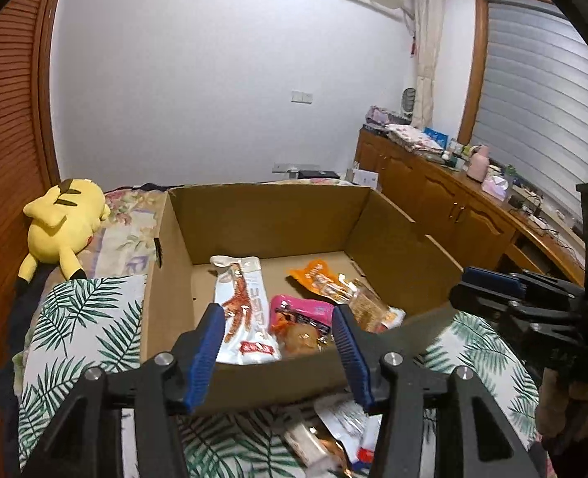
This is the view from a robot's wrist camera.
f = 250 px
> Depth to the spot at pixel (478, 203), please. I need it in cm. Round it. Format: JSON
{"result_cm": 113}
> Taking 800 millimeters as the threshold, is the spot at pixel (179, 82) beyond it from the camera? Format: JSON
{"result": true}
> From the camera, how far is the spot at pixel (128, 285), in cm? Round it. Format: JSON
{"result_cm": 30}
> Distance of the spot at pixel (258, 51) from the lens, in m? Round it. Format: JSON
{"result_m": 1.44}
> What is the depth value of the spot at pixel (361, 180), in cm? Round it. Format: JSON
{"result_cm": 203}
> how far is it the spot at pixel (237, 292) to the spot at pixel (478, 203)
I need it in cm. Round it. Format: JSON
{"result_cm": 141}
